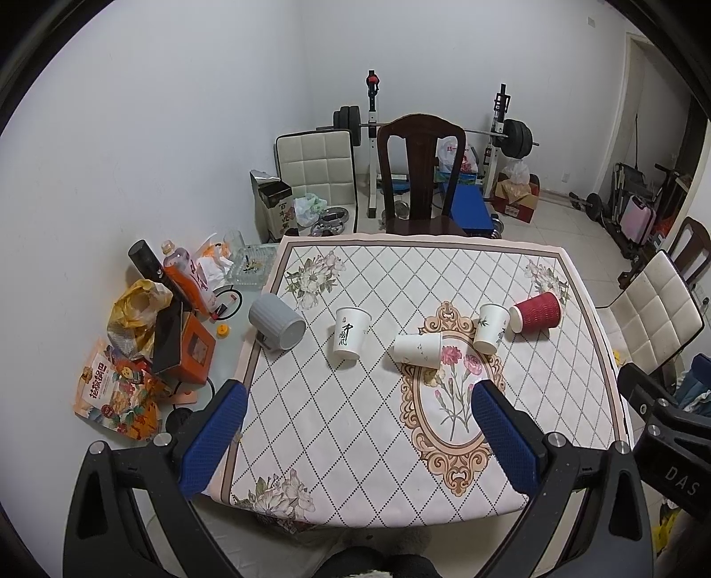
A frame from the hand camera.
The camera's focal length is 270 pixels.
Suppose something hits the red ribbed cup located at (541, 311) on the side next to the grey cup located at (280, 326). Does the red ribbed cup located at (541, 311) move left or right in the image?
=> right
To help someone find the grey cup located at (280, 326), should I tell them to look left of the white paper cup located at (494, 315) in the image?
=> yes
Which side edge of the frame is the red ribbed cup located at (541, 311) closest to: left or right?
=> right
